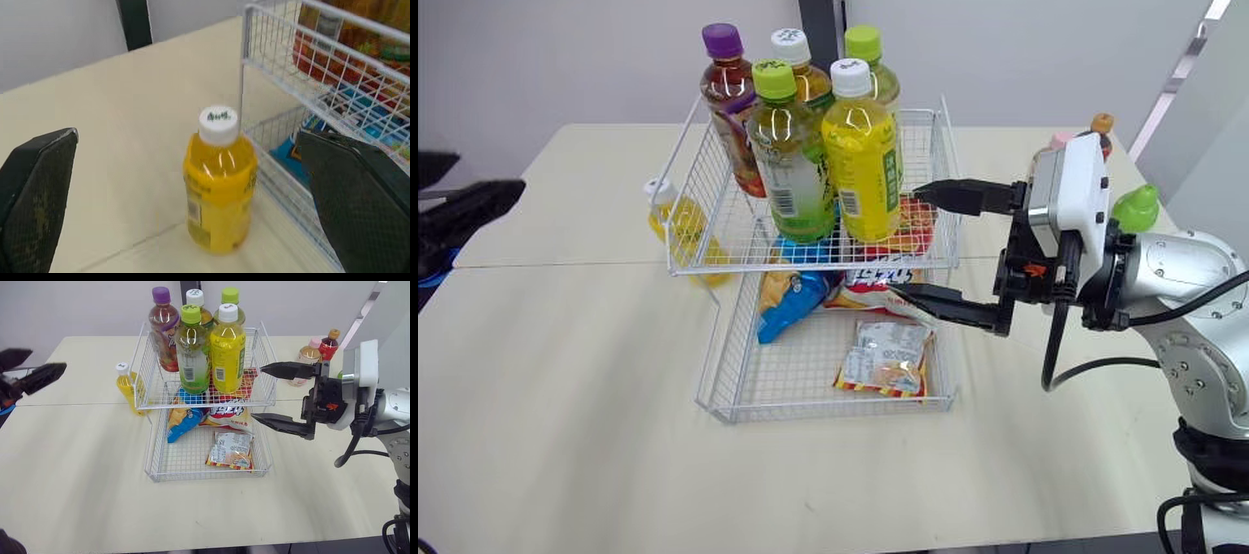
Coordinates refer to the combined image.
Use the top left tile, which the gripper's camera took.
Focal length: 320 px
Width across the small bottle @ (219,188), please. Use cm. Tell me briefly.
The true width of the small bottle @ (219,188) is 5.7 cm.
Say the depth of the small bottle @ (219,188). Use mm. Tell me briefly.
The range from the camera to the small bottle @ (219,188) is 242 mm.
